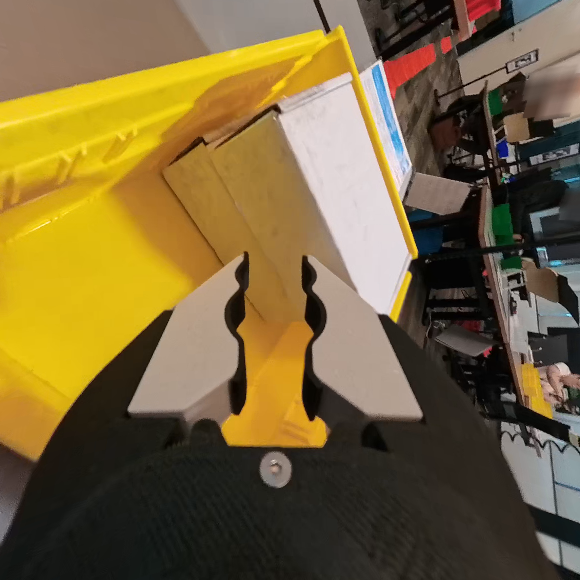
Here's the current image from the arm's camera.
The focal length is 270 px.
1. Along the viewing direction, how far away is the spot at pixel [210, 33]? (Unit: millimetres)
232 mm
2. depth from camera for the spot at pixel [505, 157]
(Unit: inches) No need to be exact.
146 in
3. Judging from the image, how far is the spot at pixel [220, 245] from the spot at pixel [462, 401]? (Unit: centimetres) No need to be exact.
18 cm
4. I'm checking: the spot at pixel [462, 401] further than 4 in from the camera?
no
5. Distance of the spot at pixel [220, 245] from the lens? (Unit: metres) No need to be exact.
0.21 m
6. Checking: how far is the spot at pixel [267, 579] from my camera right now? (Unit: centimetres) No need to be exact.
4 cm
